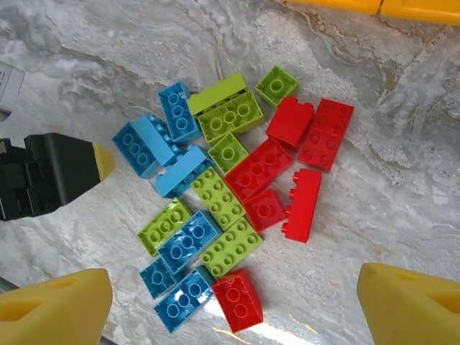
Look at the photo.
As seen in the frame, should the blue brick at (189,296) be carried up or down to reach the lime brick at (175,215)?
up
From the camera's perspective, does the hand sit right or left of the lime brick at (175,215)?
right
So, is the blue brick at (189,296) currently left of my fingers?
Yes.
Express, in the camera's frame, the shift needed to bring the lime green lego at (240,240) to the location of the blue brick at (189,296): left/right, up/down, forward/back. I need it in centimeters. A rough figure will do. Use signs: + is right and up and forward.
-5, -6, 0
